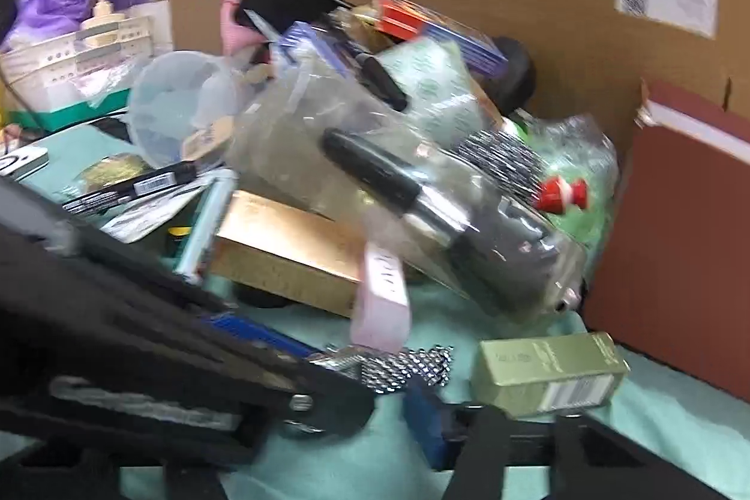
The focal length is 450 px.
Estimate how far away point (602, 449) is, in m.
0.075
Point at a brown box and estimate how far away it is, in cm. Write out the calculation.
Position in the image: (276, 248)
Opposite edges: (277, 295), (304, 212)
Size in pixels = sqrt((304 - 277)^2 + (295 - 212)^2) = 87 px
Physical size: about 3.7 cm
Depth = focal length * physical size / size in pixels = 450 * 3.7 / 87 = 19.1 cm
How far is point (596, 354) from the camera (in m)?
0.155
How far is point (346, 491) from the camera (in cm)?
13.3
